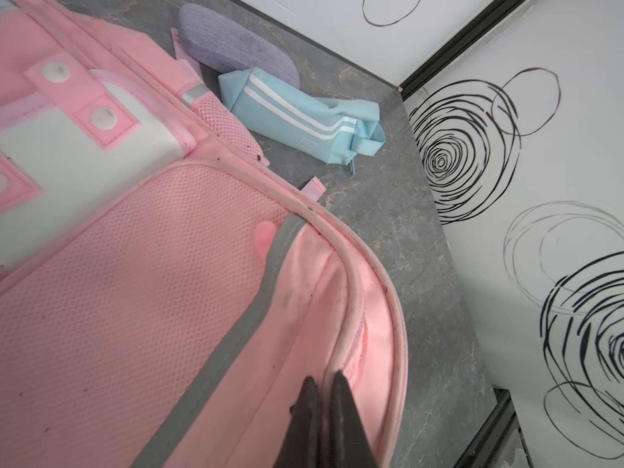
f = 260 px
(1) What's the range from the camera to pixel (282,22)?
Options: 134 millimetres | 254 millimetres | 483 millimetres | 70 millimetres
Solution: 483 millimetres
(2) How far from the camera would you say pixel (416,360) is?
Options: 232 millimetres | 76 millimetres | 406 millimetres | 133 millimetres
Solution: 406 millimetres
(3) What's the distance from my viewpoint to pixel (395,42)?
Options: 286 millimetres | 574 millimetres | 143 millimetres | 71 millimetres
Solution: 574 millimetres
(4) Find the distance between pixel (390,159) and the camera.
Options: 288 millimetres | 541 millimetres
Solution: 541 millimetres
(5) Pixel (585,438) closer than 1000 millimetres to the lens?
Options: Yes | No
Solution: Yes
